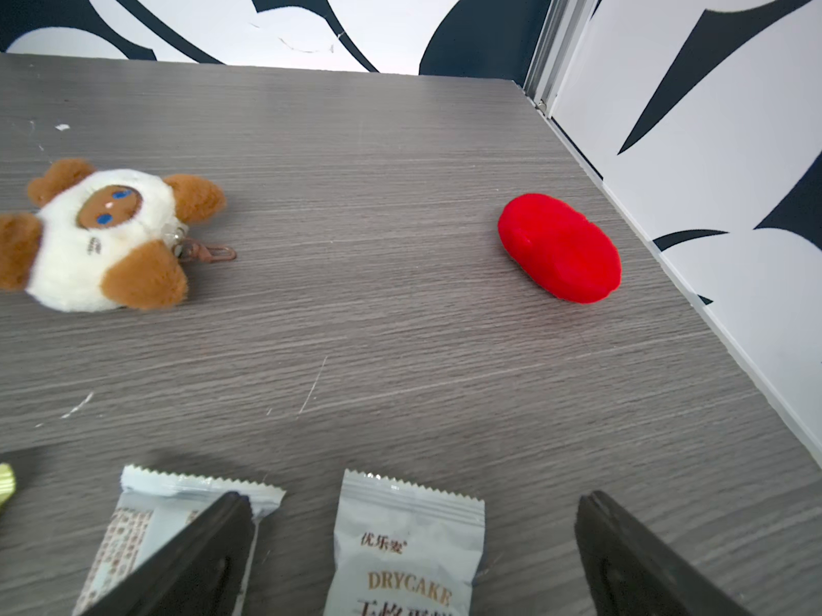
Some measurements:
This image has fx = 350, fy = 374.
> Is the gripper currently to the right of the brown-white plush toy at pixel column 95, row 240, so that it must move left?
Yep.
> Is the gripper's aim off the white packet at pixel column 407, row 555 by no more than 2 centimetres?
Nope.
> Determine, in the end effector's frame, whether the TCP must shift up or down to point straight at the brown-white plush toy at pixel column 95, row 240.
up
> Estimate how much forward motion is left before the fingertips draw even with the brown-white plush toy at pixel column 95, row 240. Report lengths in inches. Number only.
3.1
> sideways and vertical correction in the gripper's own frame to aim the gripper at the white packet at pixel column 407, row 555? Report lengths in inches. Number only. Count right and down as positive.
[-0.3, 1.5]
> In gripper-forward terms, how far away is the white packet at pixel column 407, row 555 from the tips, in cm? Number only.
1.0
